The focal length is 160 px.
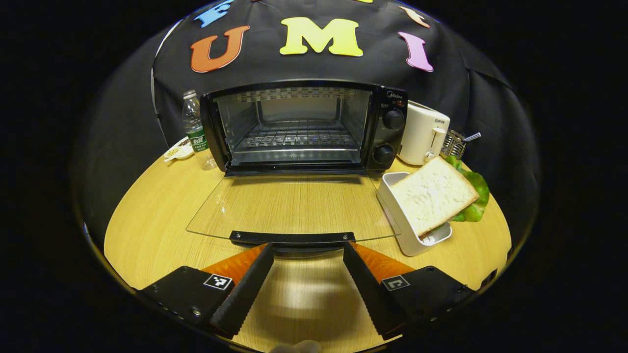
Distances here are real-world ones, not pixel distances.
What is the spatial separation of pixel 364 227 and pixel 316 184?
11.9 cm

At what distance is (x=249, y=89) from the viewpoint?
0.170 meters

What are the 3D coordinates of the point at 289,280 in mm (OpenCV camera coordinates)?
(-27, 131, 144)

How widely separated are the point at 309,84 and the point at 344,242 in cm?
22.2

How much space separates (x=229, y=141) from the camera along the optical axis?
25.1 centimetres

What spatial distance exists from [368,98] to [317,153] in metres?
0.144

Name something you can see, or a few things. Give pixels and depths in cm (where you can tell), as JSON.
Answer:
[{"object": "water bottle", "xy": [195, 130]}, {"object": "small dish", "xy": [177, 151]}, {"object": "white toaster", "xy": [425, 134], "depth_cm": 25.4}, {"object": "wire holder", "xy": [453, 145]}, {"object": "white dish", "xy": [409, 235], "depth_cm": 14.8}, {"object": "black electric oven", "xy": [303, 127]}]

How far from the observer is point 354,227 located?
0.665ft

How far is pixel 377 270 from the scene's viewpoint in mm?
85

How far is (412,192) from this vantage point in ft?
0.637

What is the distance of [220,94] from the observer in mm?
168

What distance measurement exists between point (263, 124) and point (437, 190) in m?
0.452

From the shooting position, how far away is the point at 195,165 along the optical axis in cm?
32.7

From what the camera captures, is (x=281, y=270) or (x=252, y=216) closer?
(x=281, y=270)

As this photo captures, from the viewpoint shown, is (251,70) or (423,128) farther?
(251,70)

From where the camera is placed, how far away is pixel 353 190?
26.0 centimetres

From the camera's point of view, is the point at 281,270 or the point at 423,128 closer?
the point at 281,270

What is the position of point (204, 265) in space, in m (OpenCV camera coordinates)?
(-0.148, 0.132, 0.144)
